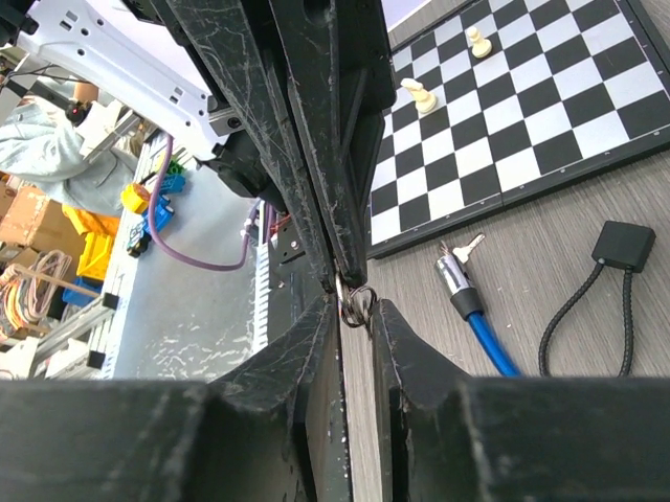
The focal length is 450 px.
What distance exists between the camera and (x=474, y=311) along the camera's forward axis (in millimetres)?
369

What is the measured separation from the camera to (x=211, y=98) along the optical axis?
1.576 ft

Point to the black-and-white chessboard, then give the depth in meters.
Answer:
(544, 116), 0.403 meters

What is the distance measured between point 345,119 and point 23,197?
3.545m

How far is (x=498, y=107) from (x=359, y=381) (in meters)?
0.304

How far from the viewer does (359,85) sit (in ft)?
0.523

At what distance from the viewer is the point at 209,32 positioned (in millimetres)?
128

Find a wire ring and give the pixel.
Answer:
(357, 305)

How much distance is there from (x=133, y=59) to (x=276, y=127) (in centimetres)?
38.9

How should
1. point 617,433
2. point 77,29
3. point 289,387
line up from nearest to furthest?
point 617,433 → point 289,387 → point 77,29

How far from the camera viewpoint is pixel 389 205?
1.592 feet

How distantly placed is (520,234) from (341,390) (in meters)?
0.225

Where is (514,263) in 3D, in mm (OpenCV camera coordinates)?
(156, 10, 383)

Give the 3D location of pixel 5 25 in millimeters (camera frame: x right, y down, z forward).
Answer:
(-275, -189, 394)

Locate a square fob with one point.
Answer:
(623, 246)

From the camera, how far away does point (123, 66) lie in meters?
0.439

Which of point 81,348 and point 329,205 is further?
point 81,348

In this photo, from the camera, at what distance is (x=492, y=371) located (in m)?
0.355

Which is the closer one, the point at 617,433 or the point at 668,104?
the point at 617,433

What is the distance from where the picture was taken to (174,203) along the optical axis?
89.7 centimetres

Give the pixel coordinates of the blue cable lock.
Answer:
[487,343]
